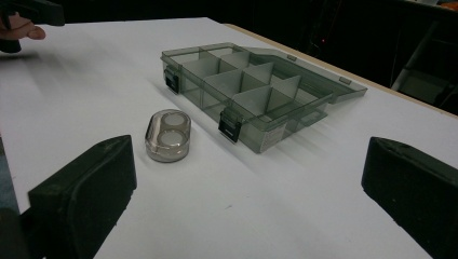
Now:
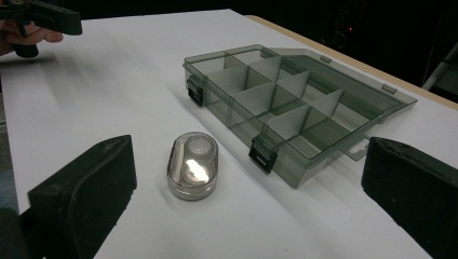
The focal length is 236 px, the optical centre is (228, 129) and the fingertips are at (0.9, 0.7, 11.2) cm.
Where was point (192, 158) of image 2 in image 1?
[167, 128]
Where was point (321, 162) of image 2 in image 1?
[277, 127]
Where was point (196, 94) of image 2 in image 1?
[172, 82]
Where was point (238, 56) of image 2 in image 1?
[211, 51]
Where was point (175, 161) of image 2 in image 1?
[152, 131]
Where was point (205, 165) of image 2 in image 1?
[179, 133]
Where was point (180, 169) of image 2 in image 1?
[157, 136]
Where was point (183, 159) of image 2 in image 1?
[159, 129]
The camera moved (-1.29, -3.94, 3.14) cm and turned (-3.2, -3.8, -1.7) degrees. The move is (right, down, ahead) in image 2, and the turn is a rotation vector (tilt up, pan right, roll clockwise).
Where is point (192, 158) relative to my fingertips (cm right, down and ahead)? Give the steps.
Match in image 1: (167, 128)
Lens distortion: small
Without the rotation = (167, 128) rotated by (3.2, 3.8, 1.7) degrees = (184, 113)
Disparity in y = 113 − 158 = -45 px
Pixels from centre = 113 − 129 = -16 px
Depth = (focal length × move down − pixels from centre × move ahead) ÷ disparity = (236 × (-3.94) − (-16) × 3.14) ÷ (-45) = (-929.84 − (-50.24)) ÷ (-45) = -879.6 ÷ (-45) = 19.5 cm
Right of the camera = (x − centre x) × depth ÷ focal length = (192 − 228) × 19.5 ÷ 236 = -3.0 cm
Down from the camera = (y − centre y) × depth ÷ focal length = (158 − 129) × 19.5 ÷ 236 = 2.4 cm
Offset = (right, down, depth) − fingertips = (-3.0, 2.4, 19.5) − (0.9, 0.7, 11.2) = (-3.9, 1.7, 8.3) cm
Between the fingers? no
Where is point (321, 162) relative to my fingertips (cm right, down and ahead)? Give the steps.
Match in image 1: (277, 127)
Lens distortion: small
Without the rotation = (277, 127) rotated by (3.2, 3.8, 1.7) degrees = (294, 115)
Disparity in y = 115 − 162 = -47 px
Pixels from centre = 115 − 129 = -14 px
Depth = (focal length × move down − pixels from centre × move ahead) ÷ disparity = (236 × (-3.94) − (-14) × 3.14) ÷ (-47) = (-929.84 − (-43.96)) ÷ (-47) = -885.88 ÷ (-47) = 18.8 cm
Right of the camera = (x − centre x) × depth ÷ focal length = (321 − 228) × 18.8 ÷ 236 = 7.4 cm
Down from the camera = (y − centre y) × depth ÷ focal length = (162 − 129) × 18.8 ÷ 236 = 2.6 cm
Offset = (right, down, depth) − fingertips = (7.4, 2.6, 18.8) − (0.9, 0.7, 11.2) = (6.5, 1.9, 7.6) cm
Between the fingers? no
